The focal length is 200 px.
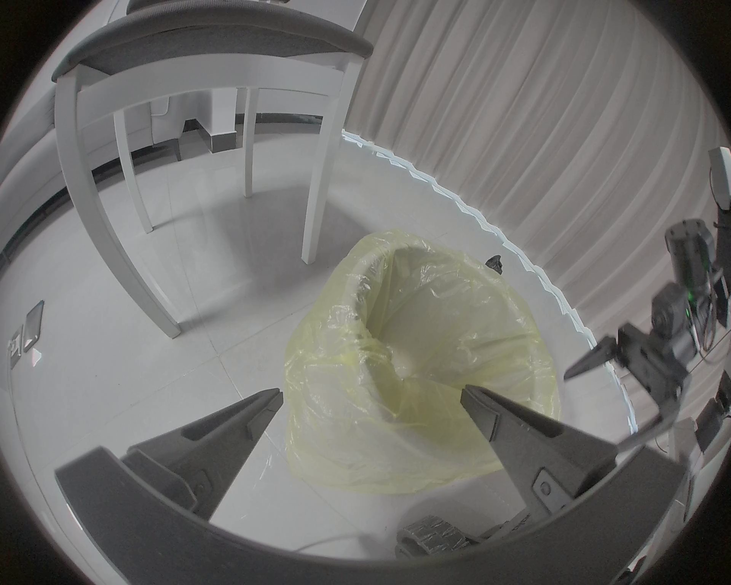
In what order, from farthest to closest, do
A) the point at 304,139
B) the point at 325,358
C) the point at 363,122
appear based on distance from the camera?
the point at 363,122
the point at 304,139
the point at 325,358

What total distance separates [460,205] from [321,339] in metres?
1.423

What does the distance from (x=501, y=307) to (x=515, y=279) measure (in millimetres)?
845

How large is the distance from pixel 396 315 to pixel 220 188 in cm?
74.6

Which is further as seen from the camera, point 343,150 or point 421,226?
point 343,150

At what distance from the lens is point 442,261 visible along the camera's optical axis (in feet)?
0.796

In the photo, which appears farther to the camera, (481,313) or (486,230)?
(486,230)

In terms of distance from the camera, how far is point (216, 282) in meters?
0.363

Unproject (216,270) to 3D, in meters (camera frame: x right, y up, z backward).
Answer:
(-0.338, 0.050, -0.378)

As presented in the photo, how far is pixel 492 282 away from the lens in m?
0.227

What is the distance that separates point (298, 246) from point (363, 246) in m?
0.360

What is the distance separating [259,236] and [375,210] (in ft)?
1.504

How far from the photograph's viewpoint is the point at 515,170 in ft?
2.921

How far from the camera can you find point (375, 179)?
3.192ft

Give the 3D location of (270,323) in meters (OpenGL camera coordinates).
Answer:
(-0.184, -0.058, -0.356)

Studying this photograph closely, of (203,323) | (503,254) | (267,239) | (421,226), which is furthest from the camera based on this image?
(503,254)

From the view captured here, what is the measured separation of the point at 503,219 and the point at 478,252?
1.678 ft

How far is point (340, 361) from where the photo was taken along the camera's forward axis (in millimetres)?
122

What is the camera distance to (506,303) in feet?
0.707

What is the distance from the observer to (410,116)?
43.80 inches

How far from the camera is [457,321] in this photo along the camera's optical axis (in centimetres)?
26.1

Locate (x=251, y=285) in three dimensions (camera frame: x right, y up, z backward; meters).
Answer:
(-0.245, 0.016, -0.389)

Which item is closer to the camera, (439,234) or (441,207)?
(439,234)
